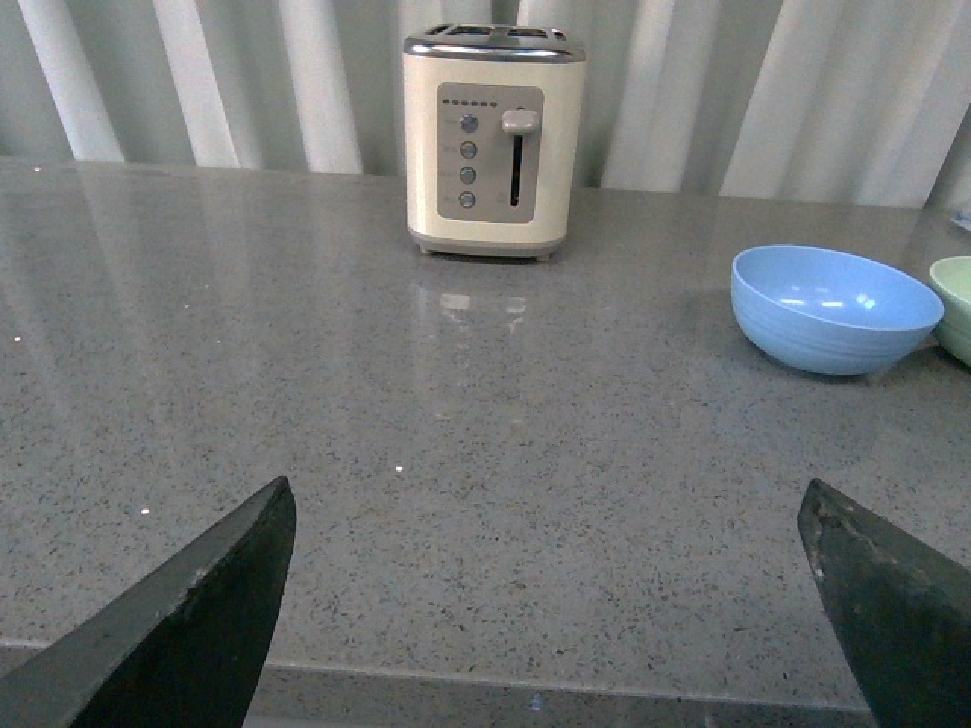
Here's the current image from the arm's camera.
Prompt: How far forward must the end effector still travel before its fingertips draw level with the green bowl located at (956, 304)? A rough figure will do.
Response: around 30 centimeters

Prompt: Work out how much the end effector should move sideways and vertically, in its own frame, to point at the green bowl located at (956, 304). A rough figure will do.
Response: 32 centimeters to the right, 10 centimeters down

